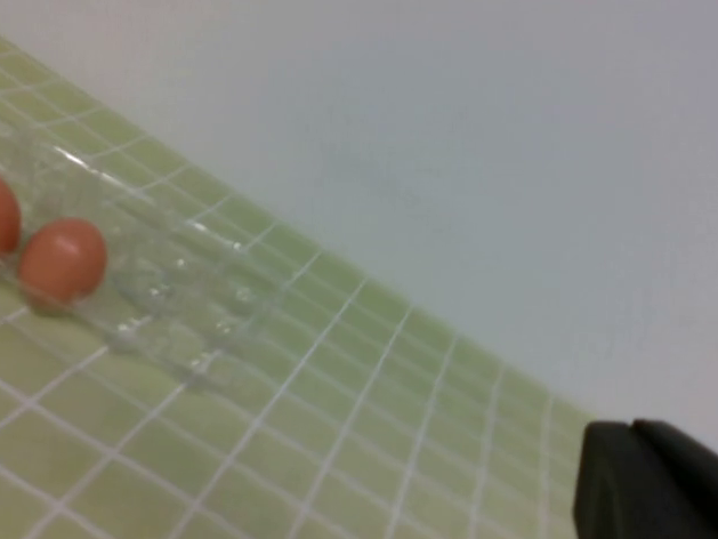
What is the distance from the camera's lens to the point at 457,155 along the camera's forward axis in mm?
567

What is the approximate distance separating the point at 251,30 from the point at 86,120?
159mm

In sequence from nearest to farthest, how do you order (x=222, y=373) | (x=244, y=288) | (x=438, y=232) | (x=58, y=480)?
(x=58, y=480), (x=222, y=373), (x=244, y=288), (x=438, y=232)

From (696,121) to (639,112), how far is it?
4.0cm

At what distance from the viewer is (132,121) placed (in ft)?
2.08

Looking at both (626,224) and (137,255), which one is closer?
(137,255)

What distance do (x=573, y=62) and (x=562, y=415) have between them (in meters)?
0.30

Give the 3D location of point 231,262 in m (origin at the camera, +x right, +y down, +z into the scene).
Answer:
(-0.100, -0.006, 0.544)

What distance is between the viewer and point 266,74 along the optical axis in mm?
590

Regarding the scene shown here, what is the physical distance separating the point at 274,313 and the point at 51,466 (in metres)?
0.22

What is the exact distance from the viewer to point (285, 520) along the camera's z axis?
372 millimetres

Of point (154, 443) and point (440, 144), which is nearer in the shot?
point (154, 443)

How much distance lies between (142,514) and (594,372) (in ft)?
1.34

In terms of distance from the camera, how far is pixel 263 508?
370 mm

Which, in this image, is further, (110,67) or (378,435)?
(110,67)

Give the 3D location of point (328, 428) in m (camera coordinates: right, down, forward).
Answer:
(-0.020, 0.104, 0.448)

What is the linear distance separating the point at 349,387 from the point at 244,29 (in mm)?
309

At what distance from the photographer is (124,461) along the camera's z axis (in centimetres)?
34.9

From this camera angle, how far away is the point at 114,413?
36.9 centimetres

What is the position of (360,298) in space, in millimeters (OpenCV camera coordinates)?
(1, 26, 606)

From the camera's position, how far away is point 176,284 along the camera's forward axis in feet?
1.59

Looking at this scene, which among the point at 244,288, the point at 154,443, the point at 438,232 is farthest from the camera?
the point at 438,232

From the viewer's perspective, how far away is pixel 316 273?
599 mm
